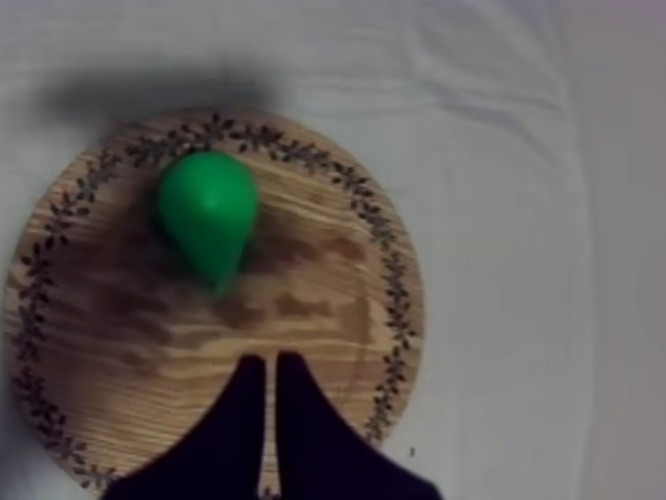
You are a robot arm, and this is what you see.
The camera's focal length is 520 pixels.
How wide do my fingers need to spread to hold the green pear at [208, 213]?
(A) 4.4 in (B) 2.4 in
B
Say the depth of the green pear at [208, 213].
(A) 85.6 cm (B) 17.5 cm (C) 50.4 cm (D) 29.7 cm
D
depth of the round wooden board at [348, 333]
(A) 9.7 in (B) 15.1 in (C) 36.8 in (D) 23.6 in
B
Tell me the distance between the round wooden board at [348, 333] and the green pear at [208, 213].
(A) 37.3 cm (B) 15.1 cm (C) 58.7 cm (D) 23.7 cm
B
